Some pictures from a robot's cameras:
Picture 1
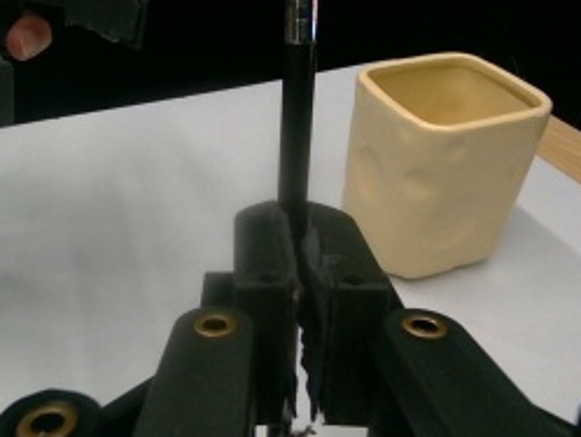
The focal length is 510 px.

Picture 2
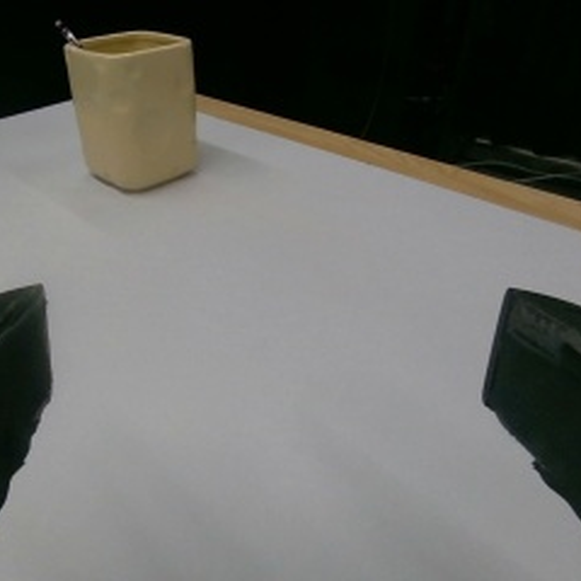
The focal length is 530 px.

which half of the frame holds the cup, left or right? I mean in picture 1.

right

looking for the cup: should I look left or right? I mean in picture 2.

left

